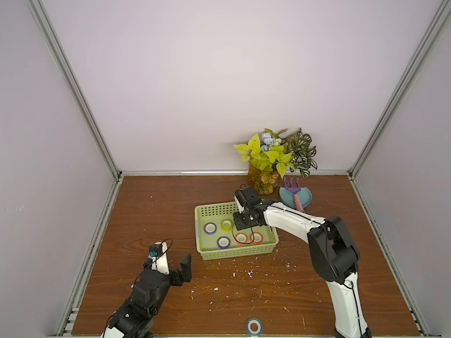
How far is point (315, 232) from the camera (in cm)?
56.3
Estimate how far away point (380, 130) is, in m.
1.036
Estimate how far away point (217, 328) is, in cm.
79.9
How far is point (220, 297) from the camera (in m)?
0.860
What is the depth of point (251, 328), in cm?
78.9
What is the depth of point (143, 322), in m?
0.608
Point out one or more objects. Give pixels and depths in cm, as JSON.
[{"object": "blue tape roll", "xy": [254, 325], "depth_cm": 79.8}, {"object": "amber vase with flowers", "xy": [268, 155], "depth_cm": 93.1}]
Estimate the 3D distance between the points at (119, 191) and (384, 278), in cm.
115.5
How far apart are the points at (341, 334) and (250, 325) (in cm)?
26.7
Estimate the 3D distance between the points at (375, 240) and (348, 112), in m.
0.529
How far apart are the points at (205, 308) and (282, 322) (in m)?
0.253
